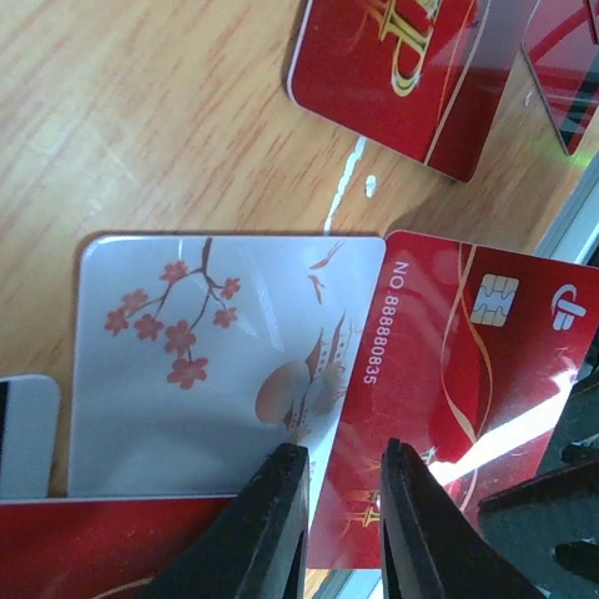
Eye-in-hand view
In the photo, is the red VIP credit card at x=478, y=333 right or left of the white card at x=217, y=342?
right
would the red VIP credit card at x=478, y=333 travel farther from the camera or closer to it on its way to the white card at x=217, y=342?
closer
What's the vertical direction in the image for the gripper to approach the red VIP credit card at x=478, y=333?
up
